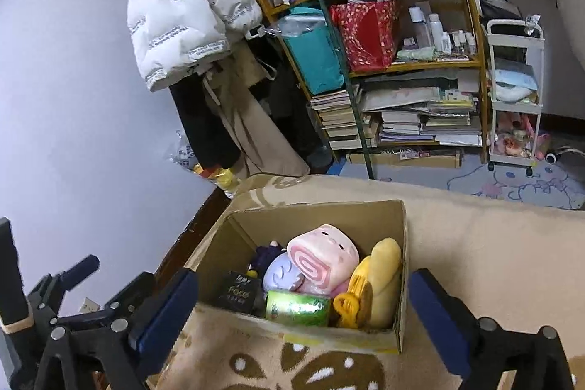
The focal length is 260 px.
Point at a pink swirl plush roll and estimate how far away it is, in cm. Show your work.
Position in the image: (325, 260)
Edges: (308, 232), (342, 282)
Size in pixels = √((342 - 308)² + (282 - 232)²) = 60 px
Actual size ≈ 7.0 cm
Depth = focal length × actual size / size in pixels = 260 × 7.0 / 60 = 30.3 cm
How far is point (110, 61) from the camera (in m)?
0.776
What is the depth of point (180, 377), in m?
0.304
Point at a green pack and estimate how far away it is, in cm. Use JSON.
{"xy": [298, 308], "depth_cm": 26.6}
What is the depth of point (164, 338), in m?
0.072
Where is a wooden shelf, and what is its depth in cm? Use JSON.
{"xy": [429, 66], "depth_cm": 67.5}
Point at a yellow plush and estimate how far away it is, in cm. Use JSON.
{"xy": [383, 283], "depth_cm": 20.3}
